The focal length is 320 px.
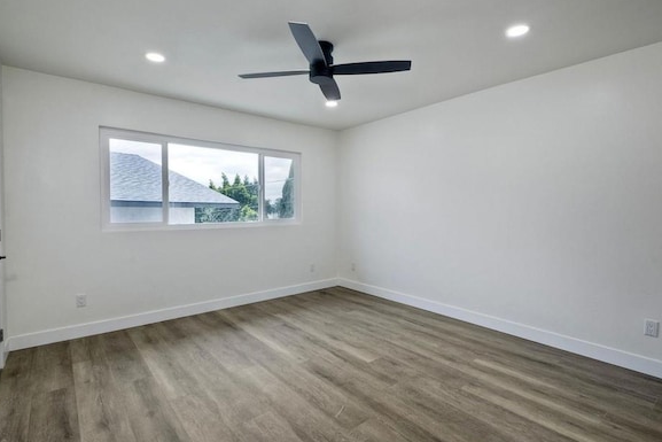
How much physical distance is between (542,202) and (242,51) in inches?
120

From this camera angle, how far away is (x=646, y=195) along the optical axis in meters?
2.62

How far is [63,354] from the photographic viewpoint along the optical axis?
9.13 feet

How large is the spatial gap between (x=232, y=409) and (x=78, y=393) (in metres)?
1.14

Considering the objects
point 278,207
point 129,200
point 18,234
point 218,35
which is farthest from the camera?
point 278,207

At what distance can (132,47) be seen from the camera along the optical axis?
8.19 feet

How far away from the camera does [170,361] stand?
8.89 feet

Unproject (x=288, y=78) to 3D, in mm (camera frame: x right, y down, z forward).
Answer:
(-413, -1371, 3087)

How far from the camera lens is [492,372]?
8.56ft

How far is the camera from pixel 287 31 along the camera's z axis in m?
2.32

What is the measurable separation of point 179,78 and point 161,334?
101 inches

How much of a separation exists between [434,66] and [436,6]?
882 mm

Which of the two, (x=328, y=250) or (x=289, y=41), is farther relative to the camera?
(x=328, y=250)

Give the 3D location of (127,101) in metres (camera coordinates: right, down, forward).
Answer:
(-2.17, -1.27, 3.37)

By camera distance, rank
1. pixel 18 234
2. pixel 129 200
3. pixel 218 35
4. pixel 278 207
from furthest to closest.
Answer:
pixel 278 207
pixel 129 200
pixel 18 234
pixel 218 35

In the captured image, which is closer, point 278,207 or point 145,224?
point 145,224

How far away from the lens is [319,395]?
2.25 m

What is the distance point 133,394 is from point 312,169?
364cm

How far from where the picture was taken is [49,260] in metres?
2.99

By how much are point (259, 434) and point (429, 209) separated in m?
3.11

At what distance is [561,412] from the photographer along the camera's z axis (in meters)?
2.10

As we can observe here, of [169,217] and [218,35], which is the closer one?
[218,35]

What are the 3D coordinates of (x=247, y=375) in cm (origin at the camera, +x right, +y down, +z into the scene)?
(-66, 120, 250)
